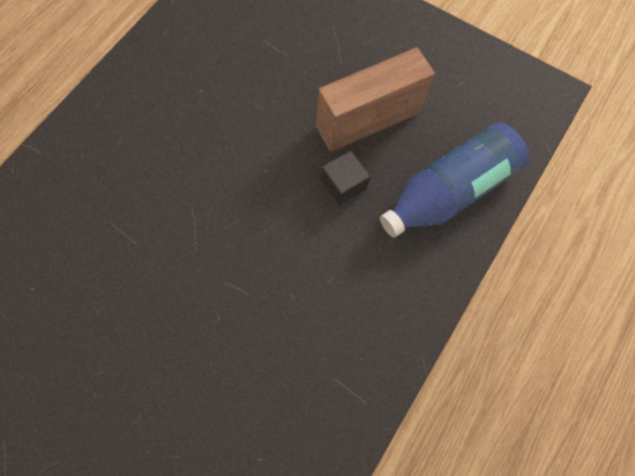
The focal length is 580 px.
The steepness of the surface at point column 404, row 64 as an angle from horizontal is 0 degrees.
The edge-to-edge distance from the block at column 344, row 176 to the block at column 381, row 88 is 1.0 in.
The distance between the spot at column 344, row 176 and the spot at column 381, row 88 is 4.5 in.
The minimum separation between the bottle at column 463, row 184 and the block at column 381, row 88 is 3.1 in.
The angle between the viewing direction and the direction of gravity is 18 degrees.
